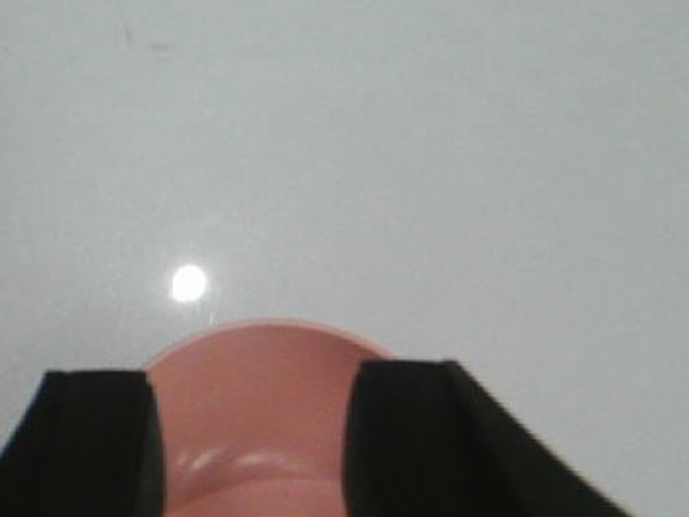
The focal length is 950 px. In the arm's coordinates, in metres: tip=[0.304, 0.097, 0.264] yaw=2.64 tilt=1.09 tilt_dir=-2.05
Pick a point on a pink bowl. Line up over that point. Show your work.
Pink bowl: pixel (255, 514)
Going straight down, the gripper lands: below the picture
Offset right in the picture ≈ -0.010 m
Offset up in the picture ≈ 0.086 m
Picture right, in the arm's axes = (cos(yaw), sin(yaw)) = (cos(2.64), sin(2.64)) = (-0.877, 0.481)
Picture up, in the arm's axes = (-sin(yaw), cos(yaw)) = (-0.481, -0.877)
Move = offset right × picture right + offset up × picture up = -0.010 × (-0.877, 0.481) + 0.086 × (-0.481, -0.877) = (-0.033, -0.080) m
New position = tip + move = (0.304, 0.097) + (-0.033, -0.080) = (0.271, 0.017) m
Distance to move = √((-0.033)² + (-0.080)²) = 0.087 m
Already lined up (within 0.02 m)? 0.087 ≥ 0.02, so no
